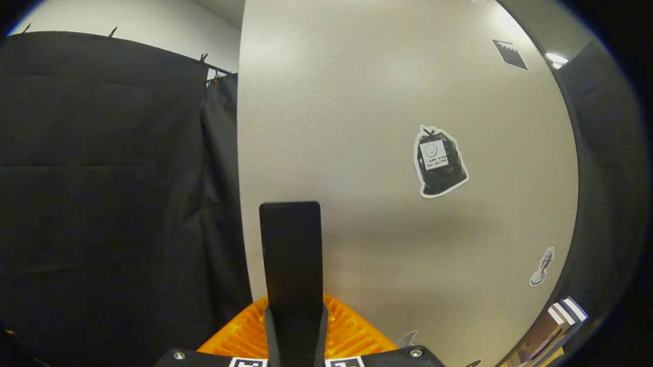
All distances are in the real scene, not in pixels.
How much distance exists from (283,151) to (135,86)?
666 mm

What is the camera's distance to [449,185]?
0.466ft

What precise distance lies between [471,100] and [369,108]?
0.08 meters

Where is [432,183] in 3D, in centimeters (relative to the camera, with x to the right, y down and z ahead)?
(7.1, -0.1, 14.5)

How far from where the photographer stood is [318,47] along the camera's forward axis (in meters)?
0.16

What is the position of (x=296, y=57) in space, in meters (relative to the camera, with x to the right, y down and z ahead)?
(-0.020, -0.114, 0.161)

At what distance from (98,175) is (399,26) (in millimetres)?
680

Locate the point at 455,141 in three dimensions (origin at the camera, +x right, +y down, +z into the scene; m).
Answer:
(0.088, -0.032, 0.140)

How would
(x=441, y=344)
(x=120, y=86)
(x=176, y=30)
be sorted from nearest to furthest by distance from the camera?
(x=441, y=344)
(x=120, y=86)
(x=176, y=30)

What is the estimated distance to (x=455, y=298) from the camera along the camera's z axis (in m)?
0.14

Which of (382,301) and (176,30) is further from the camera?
(176,30)

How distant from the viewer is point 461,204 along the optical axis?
0.14 m

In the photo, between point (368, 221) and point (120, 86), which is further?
point (120, 86)

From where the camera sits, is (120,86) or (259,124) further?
(120,86)

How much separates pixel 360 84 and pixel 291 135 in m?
0.06

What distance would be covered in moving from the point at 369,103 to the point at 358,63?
38mm

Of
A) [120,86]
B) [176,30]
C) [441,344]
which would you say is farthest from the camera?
[176,30]

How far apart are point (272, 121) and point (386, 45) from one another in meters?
0.11

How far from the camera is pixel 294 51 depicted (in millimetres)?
161

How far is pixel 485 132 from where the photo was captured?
136mm

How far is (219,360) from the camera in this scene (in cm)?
5.5

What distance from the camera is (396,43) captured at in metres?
0.14

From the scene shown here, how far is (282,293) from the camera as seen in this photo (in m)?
0.12
